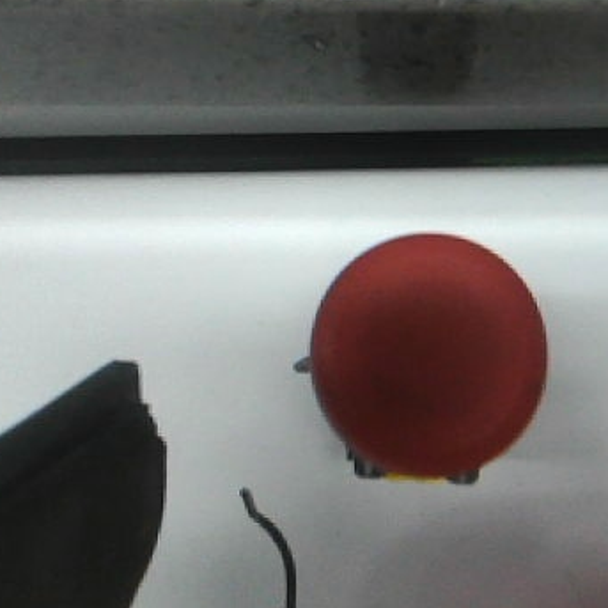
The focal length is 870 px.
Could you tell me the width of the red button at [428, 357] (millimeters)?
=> 39 mm.
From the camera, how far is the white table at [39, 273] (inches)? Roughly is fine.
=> 8 in.
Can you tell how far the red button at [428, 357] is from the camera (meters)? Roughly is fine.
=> 0.14 m.
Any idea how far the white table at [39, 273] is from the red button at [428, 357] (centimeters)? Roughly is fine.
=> 12 cm.
